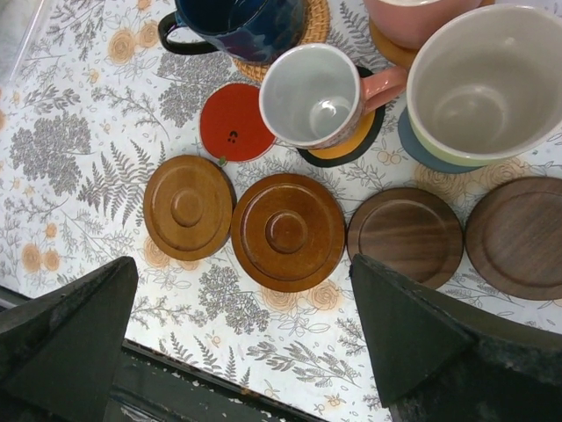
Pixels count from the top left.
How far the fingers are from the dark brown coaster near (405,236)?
208 mm.
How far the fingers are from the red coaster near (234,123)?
252 mm.
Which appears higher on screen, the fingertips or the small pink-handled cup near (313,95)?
The small pink-handled cup near (313,95).
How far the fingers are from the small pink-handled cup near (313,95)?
215 mm.
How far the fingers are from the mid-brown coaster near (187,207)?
259 mm.
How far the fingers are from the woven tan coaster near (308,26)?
271 mm.
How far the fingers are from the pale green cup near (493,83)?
247 mm.
